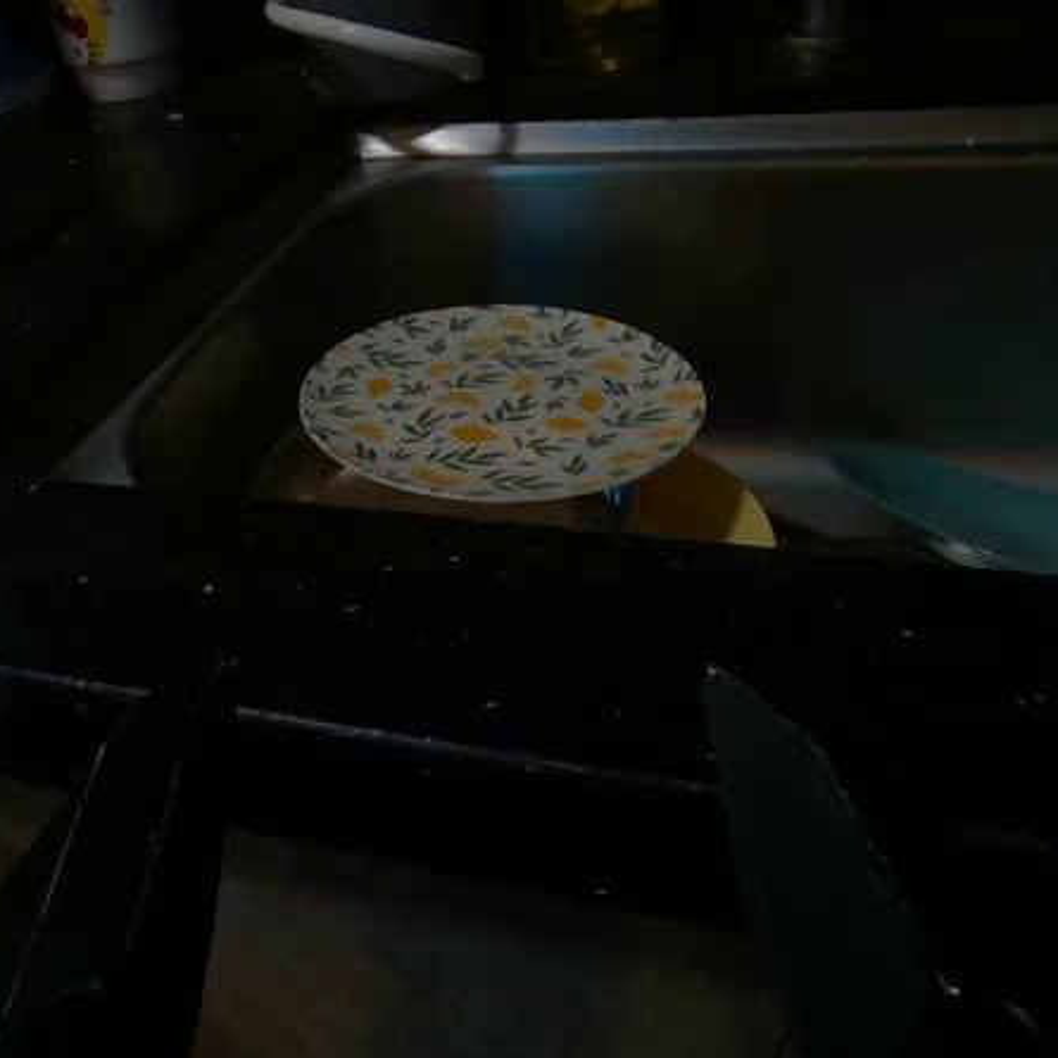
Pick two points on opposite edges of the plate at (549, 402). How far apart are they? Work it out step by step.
Physical span ≈ 18.8 cm
Opposite edges: (300, 402), (704, 402)
Span in the image = 704 − 300 = 404 px
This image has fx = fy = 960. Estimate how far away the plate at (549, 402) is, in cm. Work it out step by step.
Depth = focal length × physical span / span in the image = 960 × 18.8 / 404 = 44.7 cm
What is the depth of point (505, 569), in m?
0.207
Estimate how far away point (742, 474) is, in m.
0.549
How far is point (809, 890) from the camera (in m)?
0.085
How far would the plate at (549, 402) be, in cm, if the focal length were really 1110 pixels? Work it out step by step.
Depth = focal length × physical span / span in the image = 1110 × 18.8 / 404 = 51.7 cm
